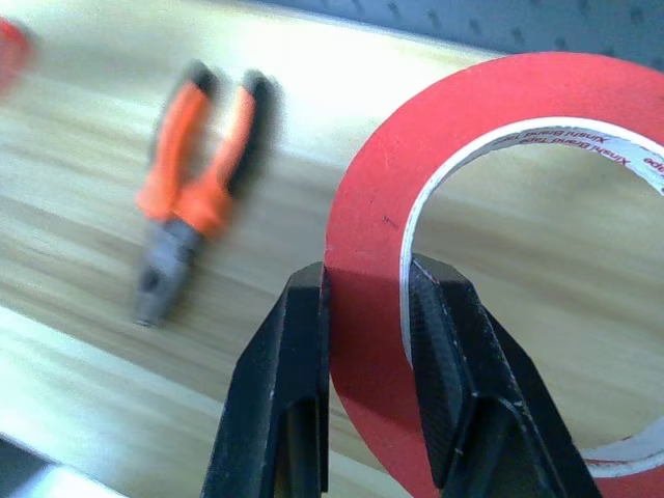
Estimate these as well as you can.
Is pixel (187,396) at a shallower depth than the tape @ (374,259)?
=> no
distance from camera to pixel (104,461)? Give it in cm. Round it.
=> around 20 centimetres
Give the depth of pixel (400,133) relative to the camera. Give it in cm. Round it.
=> around 10 centimetres
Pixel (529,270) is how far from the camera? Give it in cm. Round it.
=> around 19 centimetres
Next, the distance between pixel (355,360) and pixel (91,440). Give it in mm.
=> around 180 millimetres
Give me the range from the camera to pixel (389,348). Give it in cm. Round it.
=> around 9 centimetres
